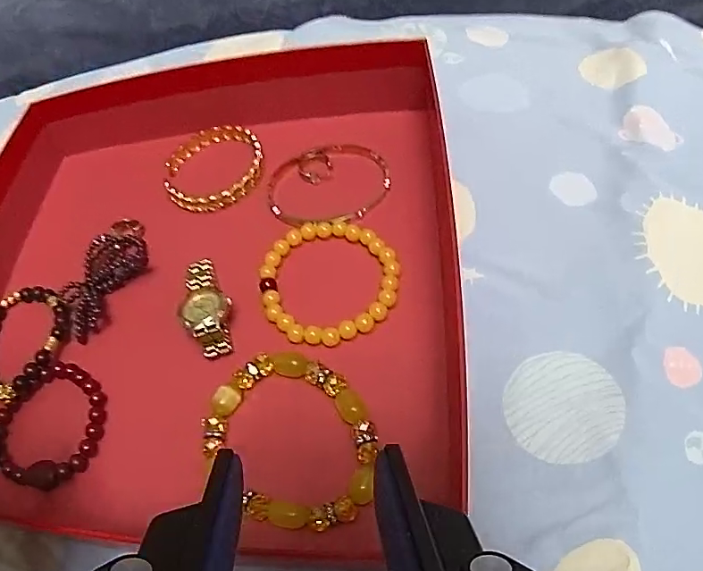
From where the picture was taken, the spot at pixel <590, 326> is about twenty-one centimetres away.
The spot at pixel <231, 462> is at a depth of eleven centimetres.
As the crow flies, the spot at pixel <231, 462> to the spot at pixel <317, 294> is thirteen centimetres.
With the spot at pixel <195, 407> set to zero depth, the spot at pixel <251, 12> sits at fifty-one centimetres.
